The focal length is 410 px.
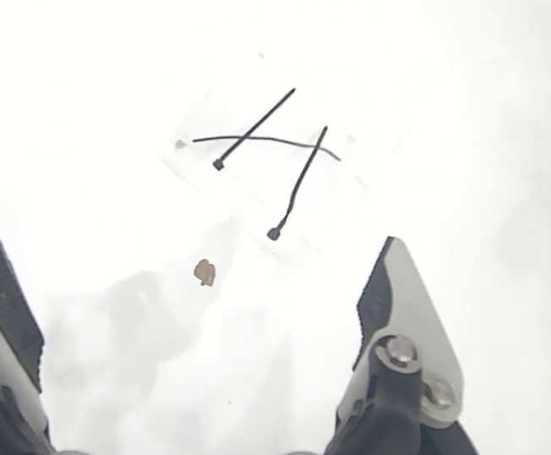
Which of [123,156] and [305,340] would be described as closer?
[123,156]

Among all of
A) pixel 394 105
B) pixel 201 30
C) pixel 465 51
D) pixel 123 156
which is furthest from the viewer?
pixel 465 51

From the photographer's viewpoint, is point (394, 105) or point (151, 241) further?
point (394, 105)

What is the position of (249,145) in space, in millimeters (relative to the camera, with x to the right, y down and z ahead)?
(-14, -45, 227)

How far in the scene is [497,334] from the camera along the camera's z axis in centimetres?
29.8

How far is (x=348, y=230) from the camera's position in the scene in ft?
0.827

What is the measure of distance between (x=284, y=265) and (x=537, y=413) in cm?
21.9

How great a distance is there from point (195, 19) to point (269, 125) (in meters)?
0.072

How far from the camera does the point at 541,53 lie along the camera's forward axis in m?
0.345

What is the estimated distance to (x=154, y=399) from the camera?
0.631ft

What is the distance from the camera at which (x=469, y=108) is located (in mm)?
304

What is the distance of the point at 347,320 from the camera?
0.247 m

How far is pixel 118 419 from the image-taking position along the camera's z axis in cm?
18.4

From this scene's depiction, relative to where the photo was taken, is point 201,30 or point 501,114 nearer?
point 201,30

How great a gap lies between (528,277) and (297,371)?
0.615 feet

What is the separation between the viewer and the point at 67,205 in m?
0.180

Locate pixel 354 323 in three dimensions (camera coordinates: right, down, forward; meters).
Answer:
(0.045, 0.056, 0.249)

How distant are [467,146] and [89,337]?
0.880 ft

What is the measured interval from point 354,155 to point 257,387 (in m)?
0.146

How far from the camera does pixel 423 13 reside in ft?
0.963

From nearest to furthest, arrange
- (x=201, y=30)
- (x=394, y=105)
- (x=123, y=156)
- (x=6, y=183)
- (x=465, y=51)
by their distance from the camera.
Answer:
(x=6, y=183), (x=123, y=156), (x=201, y=30), (x=394, y=105), (x=465, y=51)

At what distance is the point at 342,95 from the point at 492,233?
0.140 meters

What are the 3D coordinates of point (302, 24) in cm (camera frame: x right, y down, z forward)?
(1.7, -12.3, 24.9)
